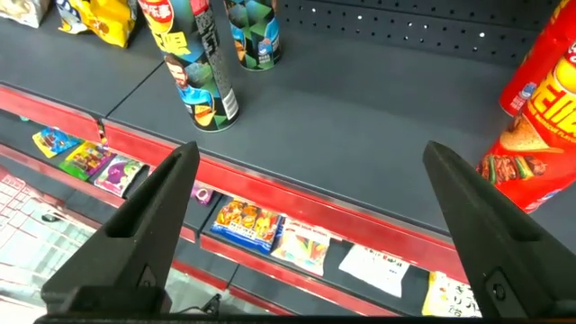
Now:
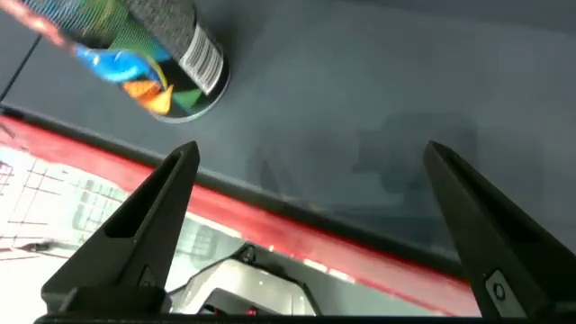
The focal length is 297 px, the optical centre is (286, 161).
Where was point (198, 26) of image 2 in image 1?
[232, 88]
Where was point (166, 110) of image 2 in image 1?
[208, 123]
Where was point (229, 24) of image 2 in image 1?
[242, 93]
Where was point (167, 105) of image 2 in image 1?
[209, 121]
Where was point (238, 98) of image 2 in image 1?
[243, 125]
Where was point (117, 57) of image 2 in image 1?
[200, 92]
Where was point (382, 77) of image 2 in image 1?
[312, 123]
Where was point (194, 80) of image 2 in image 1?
[225, 111]
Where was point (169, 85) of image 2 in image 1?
[214, 110]
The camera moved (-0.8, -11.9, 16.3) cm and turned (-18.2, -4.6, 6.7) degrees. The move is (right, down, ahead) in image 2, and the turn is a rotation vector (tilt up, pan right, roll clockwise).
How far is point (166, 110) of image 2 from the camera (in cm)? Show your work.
In image 1: (208, 123)
Lens distortion: small
With the camera's turn undone = (208, 123) rotated by (18.2, 4.6, -6.7) degrees = (217, 31)
Shift in y = 31 - 110 = -79 px
Pixels from centre = 31 - 161 = -130 px
Depth = (focal length * move down - pixels from centre * move ahead) / shift = (297 * (-11.9) - (-130) * 16.3) / (-79) = (-3534.3 - (-2119)) / (-79) = -1415.3 / (-79) = 17.9 cm
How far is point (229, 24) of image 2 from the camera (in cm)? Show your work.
In image 1: (242, 93)
Lens distortion: small
With the camera's turn undone = (242, 93) rotated by (18.2, 4.6, -6.7) degrees = (247, -11)
Shift in y = -11 - 24 = -35 px
Pixels from centre = -11 - 161 = -172 px
Depth = (focal length * move down - pixels from centre * move ahead) / shift = (297 * (-11.9) - (-172) * 16.3) / (-35) = (-3534.3 - (-2803.6)) / (-35) = -730.7 / (-35) = 20.9 cm
